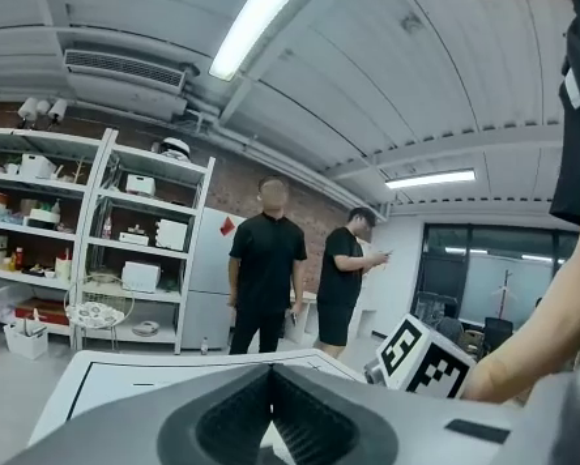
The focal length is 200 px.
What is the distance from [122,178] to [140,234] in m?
0.888

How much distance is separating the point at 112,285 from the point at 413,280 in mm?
4666

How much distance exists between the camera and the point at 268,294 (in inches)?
50.47

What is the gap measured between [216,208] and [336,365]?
7.636 ft

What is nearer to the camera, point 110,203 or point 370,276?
point 110,203

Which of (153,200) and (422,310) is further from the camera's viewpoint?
(422,310)

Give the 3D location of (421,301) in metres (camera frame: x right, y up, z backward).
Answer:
(2.647, -1.255, -3.451)

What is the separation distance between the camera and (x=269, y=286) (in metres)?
1.285

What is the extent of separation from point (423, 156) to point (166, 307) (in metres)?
3.546

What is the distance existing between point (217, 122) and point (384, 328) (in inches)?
178.24

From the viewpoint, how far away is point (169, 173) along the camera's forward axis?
1.871 metres

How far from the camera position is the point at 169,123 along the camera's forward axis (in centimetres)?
200.9

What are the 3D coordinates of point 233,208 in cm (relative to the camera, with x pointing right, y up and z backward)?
(-75.8, 34.1, -261.8)

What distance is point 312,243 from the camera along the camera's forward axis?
3.447 m

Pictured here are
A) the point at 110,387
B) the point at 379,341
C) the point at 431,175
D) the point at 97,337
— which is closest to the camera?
the point at 110,387

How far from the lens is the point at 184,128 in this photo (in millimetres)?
2123

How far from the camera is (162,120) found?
198.2cm

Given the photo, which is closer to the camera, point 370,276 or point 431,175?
point 431,175

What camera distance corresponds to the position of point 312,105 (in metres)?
2.083

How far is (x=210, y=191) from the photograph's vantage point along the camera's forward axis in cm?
244.4

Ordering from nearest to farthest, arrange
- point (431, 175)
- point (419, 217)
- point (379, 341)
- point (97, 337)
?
point (97, 337) < point (431, 175) < point (379, 341) < point (419, 217)

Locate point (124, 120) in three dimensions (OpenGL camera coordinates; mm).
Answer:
(-1898, 1447, -1808)

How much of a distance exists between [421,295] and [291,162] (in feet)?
11.337
